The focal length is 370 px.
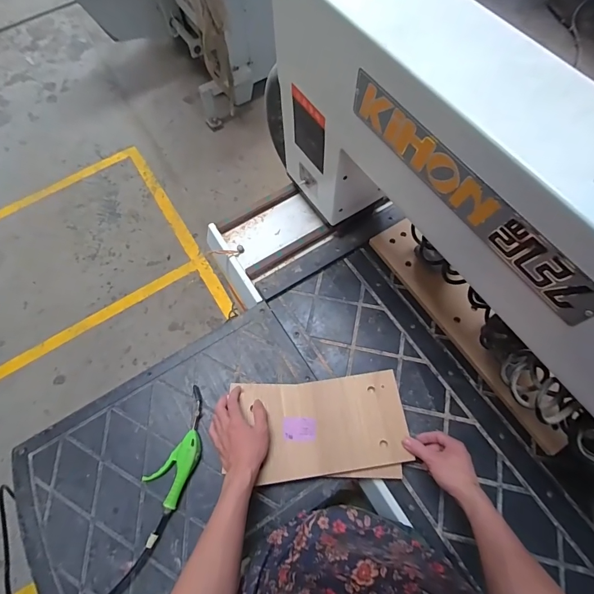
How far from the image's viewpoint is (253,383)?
2.366ft

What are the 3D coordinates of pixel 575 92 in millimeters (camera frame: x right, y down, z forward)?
(282, -207, 372)

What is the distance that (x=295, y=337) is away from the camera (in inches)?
30.82

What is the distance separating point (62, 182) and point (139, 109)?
0.611m

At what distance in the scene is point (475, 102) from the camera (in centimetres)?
38.6

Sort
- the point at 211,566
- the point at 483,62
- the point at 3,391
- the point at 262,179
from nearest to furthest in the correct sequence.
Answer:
the point at 483,62
the point at 211,566
the point at 3,391
the point at 262,179

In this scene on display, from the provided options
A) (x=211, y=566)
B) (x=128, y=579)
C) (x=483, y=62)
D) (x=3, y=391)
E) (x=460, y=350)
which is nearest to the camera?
(x=483, y=62)

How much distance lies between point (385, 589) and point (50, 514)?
24.71 inches

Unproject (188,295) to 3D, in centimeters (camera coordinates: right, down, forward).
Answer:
(-49.2, -0.6, 167.4)

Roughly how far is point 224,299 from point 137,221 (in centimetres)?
64.0

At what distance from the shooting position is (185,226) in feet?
5.893

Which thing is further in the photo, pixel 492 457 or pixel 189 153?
pixel 189 153

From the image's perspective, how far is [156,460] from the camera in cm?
70.2

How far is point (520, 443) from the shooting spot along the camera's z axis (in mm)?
693

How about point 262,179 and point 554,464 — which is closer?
point 554,464

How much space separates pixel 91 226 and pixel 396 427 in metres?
1.772

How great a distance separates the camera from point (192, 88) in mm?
2247

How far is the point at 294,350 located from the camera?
77.3cm

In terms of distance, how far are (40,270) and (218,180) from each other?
934mm

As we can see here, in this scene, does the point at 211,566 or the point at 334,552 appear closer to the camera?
the point at 334,552

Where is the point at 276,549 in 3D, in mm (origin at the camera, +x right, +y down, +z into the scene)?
(-29, 351, 511)

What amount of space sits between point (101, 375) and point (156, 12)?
1833 millimetres

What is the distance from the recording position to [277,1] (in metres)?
0.560
